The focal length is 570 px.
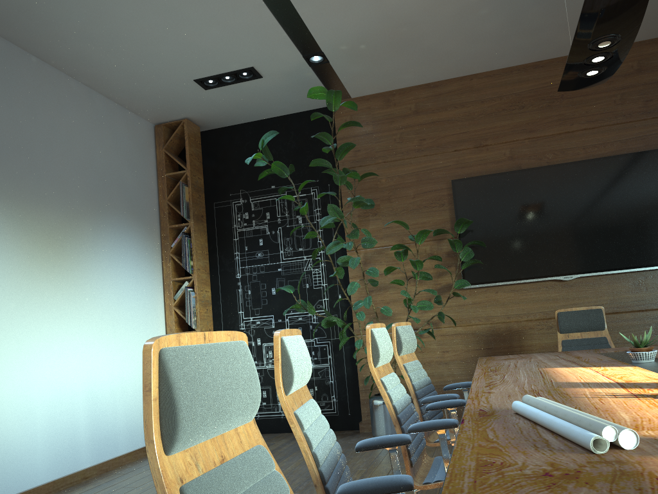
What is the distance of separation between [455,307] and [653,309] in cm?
187

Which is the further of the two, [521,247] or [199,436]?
[521,247]

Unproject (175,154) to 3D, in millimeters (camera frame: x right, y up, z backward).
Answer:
(-1857, 1436, -6897)

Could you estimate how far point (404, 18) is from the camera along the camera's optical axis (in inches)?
193

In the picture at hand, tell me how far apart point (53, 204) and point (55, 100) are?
3.24 ft

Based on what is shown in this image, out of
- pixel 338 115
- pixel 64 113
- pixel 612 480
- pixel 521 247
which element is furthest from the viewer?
pixel 338 115

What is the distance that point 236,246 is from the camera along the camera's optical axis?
22.4ft

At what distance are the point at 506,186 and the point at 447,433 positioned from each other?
3.15 metres

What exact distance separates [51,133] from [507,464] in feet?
16.7

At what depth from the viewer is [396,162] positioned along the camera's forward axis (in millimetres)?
6284

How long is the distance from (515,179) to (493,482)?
5241 millimetres

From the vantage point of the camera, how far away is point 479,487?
3.38 feet

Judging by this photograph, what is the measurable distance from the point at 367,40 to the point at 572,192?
252cm

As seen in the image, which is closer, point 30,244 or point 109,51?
point 30,244

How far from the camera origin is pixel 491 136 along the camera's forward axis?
6024 millimetres

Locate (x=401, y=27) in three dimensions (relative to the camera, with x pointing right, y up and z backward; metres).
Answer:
(0.64, 2.17, -5.05)

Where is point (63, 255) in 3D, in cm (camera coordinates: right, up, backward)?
(-235, 16, -505)

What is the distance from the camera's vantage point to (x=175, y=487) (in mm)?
959

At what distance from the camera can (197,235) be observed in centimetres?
654

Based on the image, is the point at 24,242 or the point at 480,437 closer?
the point at 480,437

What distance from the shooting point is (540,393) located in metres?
2.18

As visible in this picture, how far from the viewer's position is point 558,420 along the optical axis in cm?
141

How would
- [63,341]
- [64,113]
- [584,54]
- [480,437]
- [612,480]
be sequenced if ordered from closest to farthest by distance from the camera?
1. [612,480]
2. [480,437]
3. [584,54]
4. [63,341]
5. [64,113]
